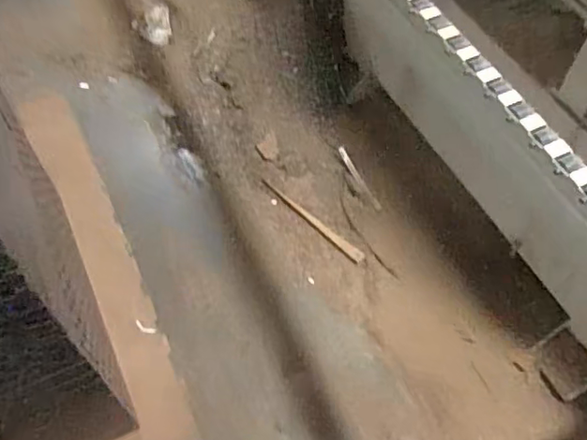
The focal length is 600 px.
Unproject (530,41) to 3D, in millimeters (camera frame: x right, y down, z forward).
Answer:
(525, -396, 1305)

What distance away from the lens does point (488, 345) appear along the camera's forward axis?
1.576 m

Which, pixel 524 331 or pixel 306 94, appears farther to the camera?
pixel 306 94

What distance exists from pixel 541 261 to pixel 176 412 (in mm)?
1010

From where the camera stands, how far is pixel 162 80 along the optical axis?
2.168 meters

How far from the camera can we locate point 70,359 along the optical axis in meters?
0.958

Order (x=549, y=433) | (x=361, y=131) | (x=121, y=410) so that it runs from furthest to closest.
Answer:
1. (x=361, y=131)
2. (x=549, y=433)
3. (x=121, y=410)

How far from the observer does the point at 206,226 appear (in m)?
1.837

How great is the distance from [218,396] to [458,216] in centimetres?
85.5

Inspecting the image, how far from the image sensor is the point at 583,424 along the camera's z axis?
4.739 feet

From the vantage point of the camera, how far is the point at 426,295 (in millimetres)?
1679

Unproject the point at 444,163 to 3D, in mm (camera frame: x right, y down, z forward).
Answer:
(470, -177, 1846)

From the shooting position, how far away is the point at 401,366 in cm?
156.5

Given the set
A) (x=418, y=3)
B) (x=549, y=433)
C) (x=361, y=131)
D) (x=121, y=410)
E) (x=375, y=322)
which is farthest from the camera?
(x=361, y=131)

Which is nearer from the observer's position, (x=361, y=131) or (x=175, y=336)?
(x=175, y=336)

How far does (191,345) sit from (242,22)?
3.984ft

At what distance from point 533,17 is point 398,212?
71.0 cm

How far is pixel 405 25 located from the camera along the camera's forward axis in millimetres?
979

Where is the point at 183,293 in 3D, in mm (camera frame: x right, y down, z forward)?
(-311, 208, 1696)

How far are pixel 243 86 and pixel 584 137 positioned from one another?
1.196 meters

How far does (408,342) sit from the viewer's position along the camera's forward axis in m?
1.601

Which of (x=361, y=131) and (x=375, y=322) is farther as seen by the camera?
(x=361, y=131)

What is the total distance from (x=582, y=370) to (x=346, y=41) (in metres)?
1.221
